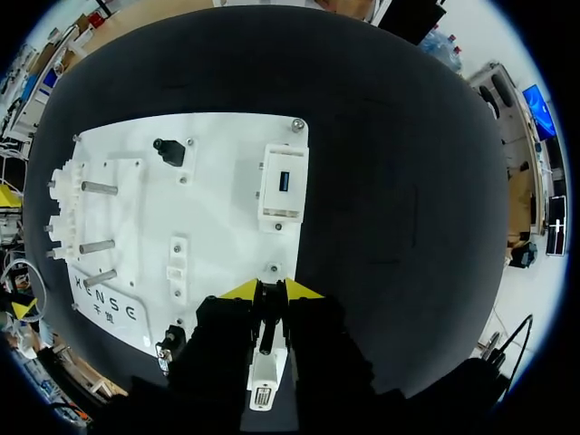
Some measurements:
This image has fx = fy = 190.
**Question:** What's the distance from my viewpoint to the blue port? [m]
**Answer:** 0.115

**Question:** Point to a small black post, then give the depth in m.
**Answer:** (169, 149), 0.101 meters

